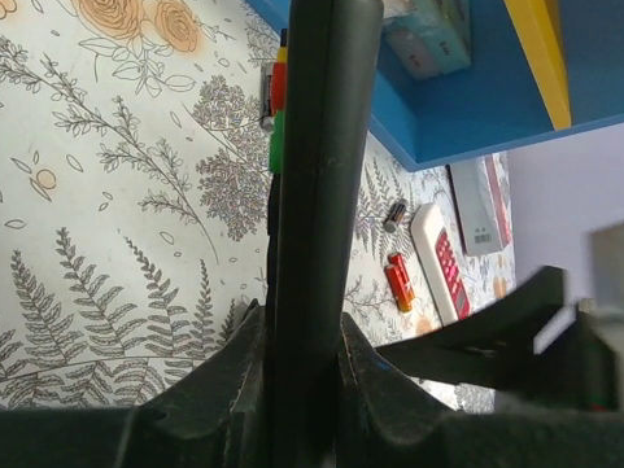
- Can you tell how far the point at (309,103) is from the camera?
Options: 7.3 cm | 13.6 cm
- 7.3 cm
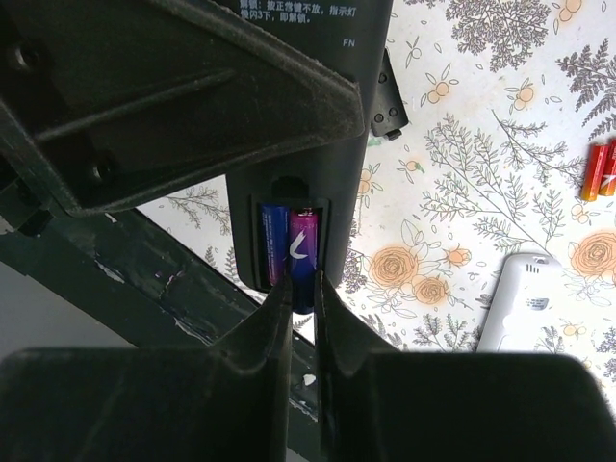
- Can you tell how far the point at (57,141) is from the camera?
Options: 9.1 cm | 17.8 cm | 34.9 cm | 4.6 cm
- 9.1 cm
